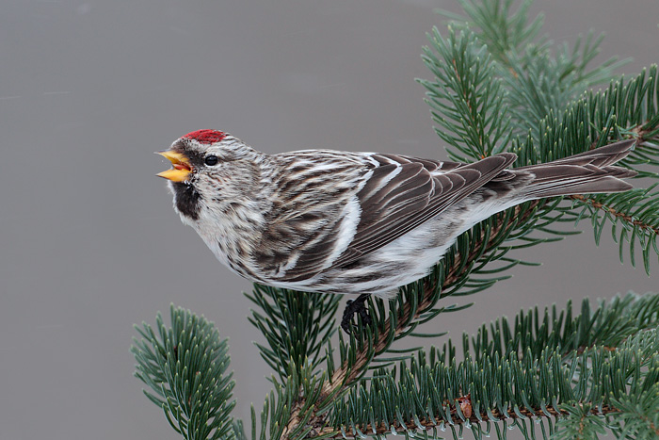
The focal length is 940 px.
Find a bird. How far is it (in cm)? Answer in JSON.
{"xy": [356, 209], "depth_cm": 24.9}
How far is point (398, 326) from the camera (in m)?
0.23
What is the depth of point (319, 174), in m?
0.25
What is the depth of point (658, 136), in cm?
21.9
